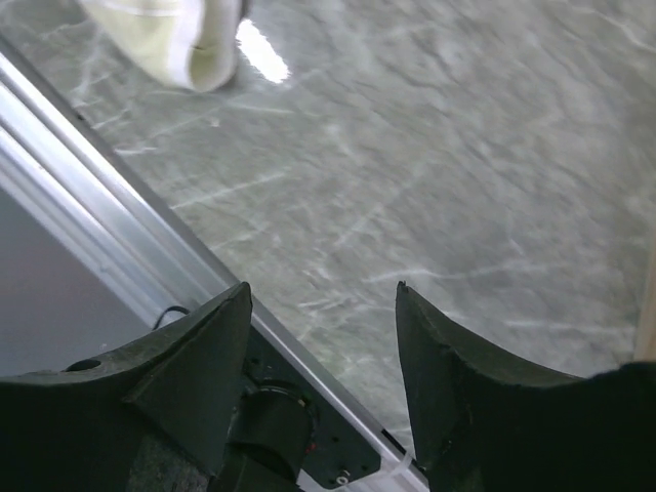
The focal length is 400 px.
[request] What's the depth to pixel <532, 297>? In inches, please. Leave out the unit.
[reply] 10.6
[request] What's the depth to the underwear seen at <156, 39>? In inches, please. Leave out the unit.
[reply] 8.5
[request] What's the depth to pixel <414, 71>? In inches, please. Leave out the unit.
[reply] 8.9
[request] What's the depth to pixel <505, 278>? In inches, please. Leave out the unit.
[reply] 10.5
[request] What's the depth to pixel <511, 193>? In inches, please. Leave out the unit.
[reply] 9.6
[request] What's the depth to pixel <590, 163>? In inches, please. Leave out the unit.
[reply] 9.0
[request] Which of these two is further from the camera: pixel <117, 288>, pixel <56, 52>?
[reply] pixel <117, 288>
